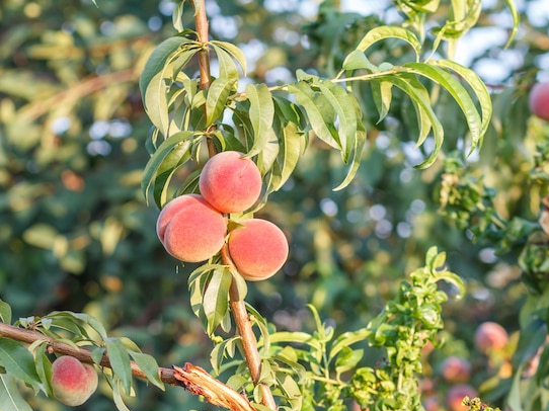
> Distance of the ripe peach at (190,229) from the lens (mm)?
It's about 1358 mm away.
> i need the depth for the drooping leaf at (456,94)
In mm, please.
Roughly 1434 mm from the viewpoint.
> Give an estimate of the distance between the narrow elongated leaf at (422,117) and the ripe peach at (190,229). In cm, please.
Around 27.7 cm, point to point.
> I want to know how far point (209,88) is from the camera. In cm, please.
Maybe 139.2 cm.
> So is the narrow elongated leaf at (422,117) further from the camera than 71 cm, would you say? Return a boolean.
True
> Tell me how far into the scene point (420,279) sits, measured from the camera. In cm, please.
The depth is 161.3 cm.
